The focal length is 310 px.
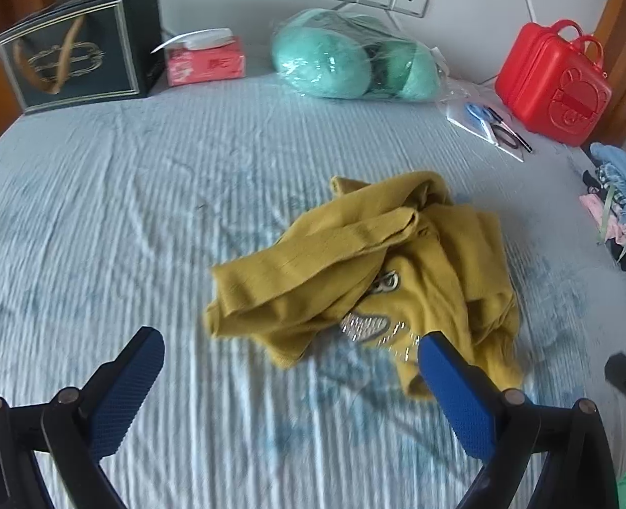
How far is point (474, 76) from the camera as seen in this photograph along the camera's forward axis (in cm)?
69.6

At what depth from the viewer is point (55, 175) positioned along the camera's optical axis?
0.283 m

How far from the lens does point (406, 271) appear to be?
0.237 metres

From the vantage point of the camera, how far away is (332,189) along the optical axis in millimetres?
326

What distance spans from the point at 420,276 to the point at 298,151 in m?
0.212

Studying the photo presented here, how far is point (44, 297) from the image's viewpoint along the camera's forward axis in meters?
0.215

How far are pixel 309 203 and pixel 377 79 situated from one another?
9.41 inches

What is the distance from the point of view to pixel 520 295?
0.305 metres

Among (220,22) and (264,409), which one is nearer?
(264,409)

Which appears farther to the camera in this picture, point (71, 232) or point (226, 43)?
point (226, 43)

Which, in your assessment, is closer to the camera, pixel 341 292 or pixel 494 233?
pixel 341 292

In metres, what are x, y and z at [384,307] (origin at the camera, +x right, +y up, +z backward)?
(0.057, -0.042, -0.238)

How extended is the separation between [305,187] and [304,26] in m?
0.280

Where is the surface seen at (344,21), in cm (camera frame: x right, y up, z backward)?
(6.0, 38.0, -39.8)

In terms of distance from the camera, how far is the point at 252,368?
226mm

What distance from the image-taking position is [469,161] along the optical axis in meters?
0.412

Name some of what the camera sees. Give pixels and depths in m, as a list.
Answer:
- striped pale-blue bed sheet (89, 215): 0.266 m
- dark gift bag (74, 51): 0.265 m
- tissue pack (204, 61): 0.370 m

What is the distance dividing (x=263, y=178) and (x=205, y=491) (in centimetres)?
30.7
